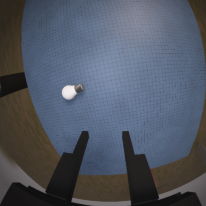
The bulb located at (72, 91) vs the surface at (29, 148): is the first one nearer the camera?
yes
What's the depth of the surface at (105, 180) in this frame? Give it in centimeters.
about 161.9cm
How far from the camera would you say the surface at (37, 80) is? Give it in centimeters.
about 21.7cm
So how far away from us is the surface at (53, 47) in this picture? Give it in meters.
about 0.184m
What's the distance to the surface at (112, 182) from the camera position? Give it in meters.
about 1.642m
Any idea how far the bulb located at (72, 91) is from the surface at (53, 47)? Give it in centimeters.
about 12.5cm
